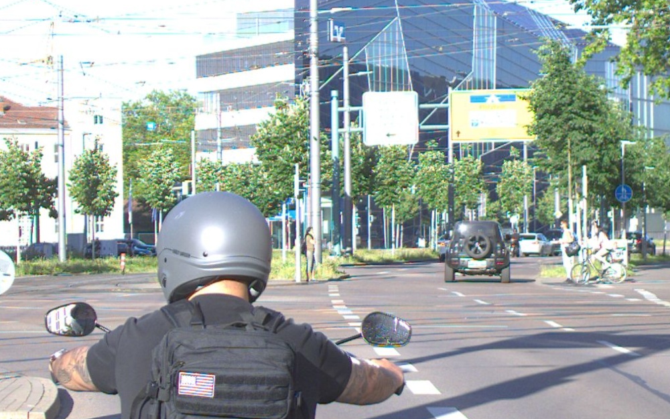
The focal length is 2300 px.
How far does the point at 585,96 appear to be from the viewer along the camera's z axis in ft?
244

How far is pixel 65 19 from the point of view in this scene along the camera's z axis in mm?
44032

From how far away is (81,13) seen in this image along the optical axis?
45864mm

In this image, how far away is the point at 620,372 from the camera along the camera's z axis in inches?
932

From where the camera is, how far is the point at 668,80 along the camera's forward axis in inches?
2723

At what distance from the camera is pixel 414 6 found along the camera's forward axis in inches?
1710

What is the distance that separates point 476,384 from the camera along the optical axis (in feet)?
71.3

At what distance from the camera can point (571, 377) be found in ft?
74.6

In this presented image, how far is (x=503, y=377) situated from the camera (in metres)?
22.6
